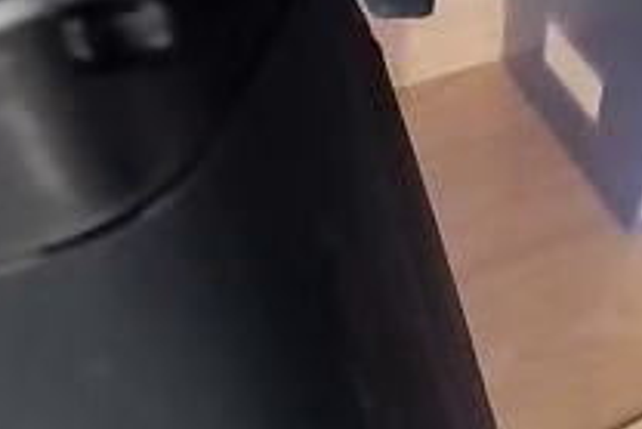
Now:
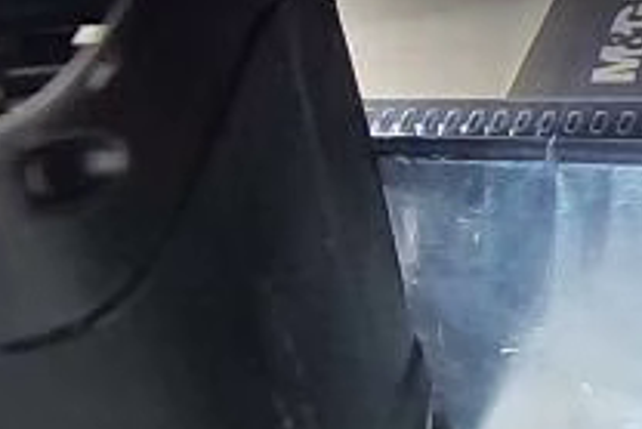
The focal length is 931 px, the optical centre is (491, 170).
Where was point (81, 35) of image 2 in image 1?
moved
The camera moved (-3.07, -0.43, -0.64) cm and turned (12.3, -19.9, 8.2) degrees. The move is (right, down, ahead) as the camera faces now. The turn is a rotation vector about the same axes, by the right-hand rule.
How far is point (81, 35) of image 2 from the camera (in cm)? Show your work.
Match in image 1: it moved, so can't triangulate
Depth ≈ 5.6 cm
